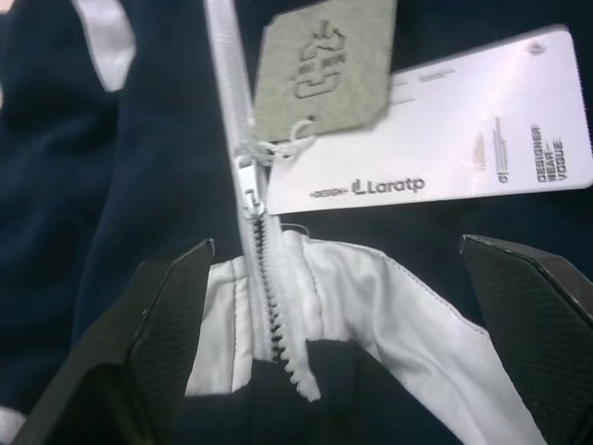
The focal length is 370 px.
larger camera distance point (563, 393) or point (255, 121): point (255, 121)
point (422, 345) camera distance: 4.4 inches
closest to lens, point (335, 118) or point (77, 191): point (335, 118)
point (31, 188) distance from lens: 7.0 inches
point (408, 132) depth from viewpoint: 5.4 inches
